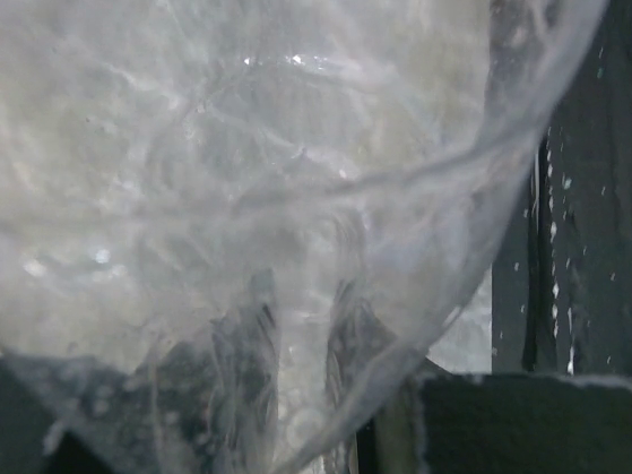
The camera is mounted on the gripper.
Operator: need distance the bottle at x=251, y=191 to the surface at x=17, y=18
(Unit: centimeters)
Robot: 22.2 cm or so.
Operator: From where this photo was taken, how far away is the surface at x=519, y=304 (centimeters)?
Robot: It's about 26.9 cm away.
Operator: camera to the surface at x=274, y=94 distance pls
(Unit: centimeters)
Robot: 31.3 cm or so.
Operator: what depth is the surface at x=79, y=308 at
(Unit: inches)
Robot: Close to 11.3 in.
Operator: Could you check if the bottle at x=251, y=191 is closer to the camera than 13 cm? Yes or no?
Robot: no
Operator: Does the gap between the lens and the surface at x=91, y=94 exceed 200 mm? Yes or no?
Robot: yes
